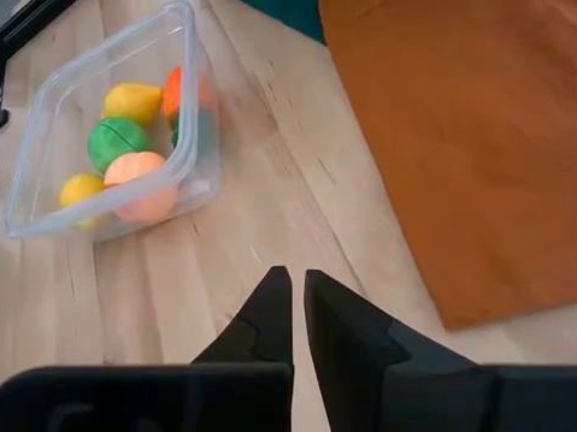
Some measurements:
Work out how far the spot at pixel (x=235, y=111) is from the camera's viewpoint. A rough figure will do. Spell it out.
thirty-two centimetres

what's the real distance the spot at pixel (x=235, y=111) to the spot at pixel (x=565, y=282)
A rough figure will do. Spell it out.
twenty-four centimetres

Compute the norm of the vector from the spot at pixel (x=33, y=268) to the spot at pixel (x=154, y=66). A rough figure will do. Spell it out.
twenty-two centimetres

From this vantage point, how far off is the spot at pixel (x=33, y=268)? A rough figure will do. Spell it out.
thirty-four centimetres

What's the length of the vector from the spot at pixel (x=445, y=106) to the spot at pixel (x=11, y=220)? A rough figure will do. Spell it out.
thirty centimetres

